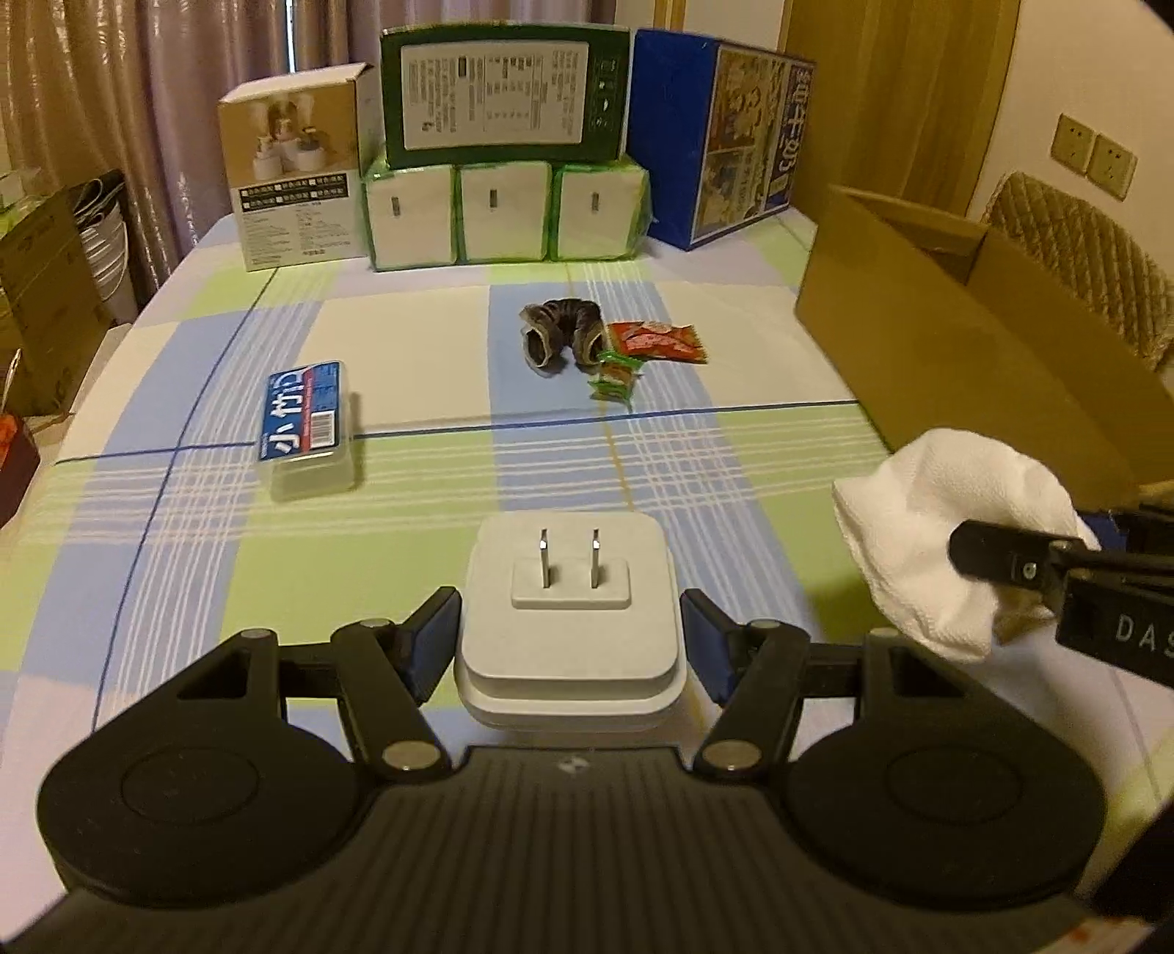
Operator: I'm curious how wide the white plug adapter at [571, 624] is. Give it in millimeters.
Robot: Probably around 55 millimeters.
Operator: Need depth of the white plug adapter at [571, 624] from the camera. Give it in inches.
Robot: Somewhere near 5.1 inches.
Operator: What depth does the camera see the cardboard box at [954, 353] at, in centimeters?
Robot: 26.3 centimeters or so.
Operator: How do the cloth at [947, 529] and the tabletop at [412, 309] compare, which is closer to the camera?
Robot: I'd say the cloth.
